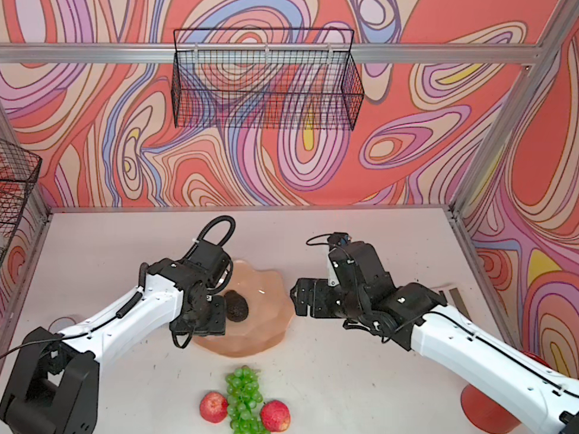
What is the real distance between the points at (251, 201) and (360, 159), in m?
0.325
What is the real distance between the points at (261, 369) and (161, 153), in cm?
60.3
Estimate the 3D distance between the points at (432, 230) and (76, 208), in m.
1.023
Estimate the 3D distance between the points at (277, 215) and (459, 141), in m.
0.507
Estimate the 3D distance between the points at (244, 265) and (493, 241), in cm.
66.1
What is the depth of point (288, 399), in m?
0.895
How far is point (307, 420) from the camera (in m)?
0.869
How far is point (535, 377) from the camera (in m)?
0.467
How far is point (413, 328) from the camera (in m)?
0.555
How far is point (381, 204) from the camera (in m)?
1.280
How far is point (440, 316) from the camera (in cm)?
52.7
